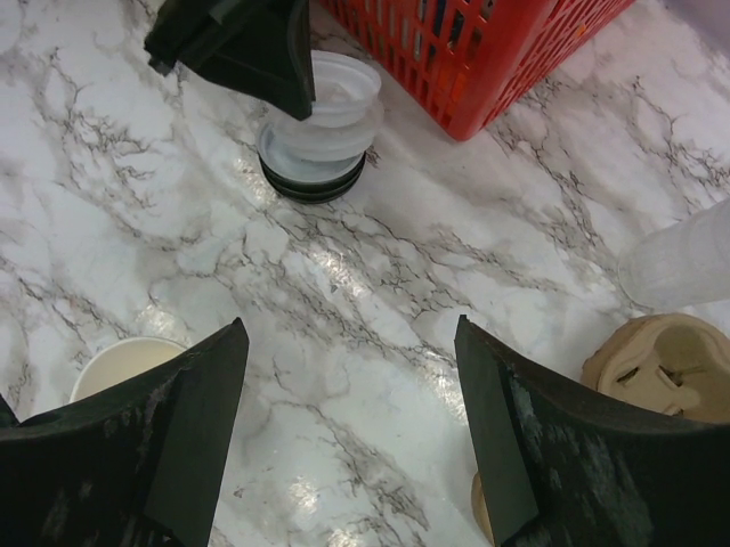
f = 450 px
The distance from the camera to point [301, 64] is 243 mm.
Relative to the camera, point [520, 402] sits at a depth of 89 mm.
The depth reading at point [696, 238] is 293 mm.
